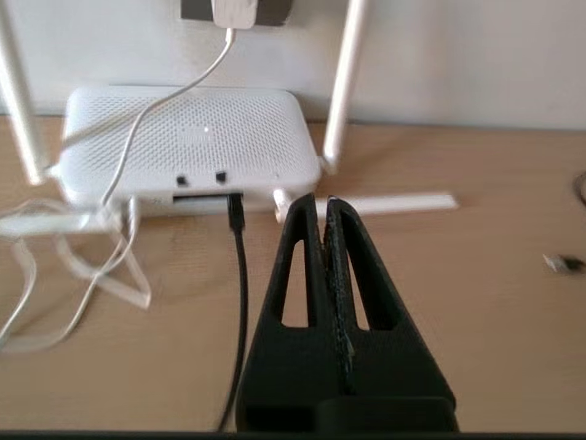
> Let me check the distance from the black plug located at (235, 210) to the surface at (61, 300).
13.7 cm
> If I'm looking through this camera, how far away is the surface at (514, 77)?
45.0 cm
